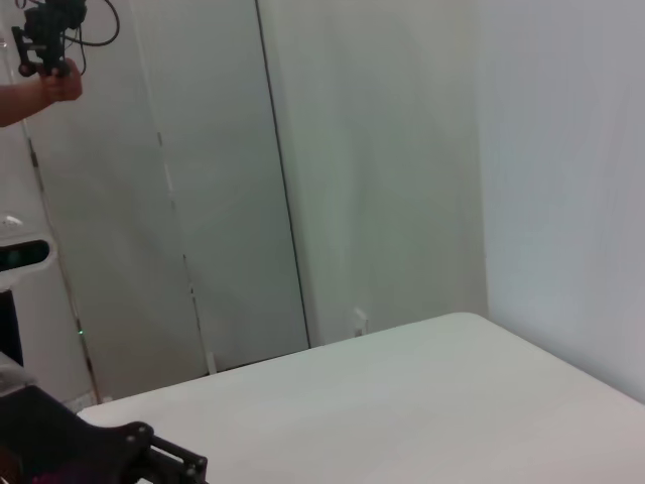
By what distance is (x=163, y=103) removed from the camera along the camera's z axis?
158.3 cm

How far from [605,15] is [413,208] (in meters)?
0.561

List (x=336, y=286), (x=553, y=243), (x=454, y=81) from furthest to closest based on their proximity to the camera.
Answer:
(x=336, y=286)
(x=454, y=81)
(x=553, y=243)

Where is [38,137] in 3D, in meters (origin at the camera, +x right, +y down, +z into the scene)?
(-0.735, -0.269, 1.560)

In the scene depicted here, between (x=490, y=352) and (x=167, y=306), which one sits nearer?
(x=490, y=352)

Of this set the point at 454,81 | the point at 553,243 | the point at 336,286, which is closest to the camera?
the point at 553,243

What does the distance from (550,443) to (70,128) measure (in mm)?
1418

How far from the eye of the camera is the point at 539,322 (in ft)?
2.278

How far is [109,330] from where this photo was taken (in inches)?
68.14

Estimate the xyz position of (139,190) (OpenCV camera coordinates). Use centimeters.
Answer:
(-50.7, -14.4, 163.9)

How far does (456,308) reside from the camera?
3.217 ft

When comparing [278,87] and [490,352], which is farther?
[278,87]

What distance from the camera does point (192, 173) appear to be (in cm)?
164.7

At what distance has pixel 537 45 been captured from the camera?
584 millimetres

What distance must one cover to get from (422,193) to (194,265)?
908 mm

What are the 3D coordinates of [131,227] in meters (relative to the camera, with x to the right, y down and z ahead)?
(-0.536, -0.044, 1.663)

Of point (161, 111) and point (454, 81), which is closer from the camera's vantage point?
point (454, 81)

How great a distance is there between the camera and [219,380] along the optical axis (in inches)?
27.63

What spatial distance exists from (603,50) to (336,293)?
1.038 metres

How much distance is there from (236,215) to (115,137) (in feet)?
1.212

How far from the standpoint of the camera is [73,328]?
170.7 cm

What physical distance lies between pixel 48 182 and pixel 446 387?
4.331 ft

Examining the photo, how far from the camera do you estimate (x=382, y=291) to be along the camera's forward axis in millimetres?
1228
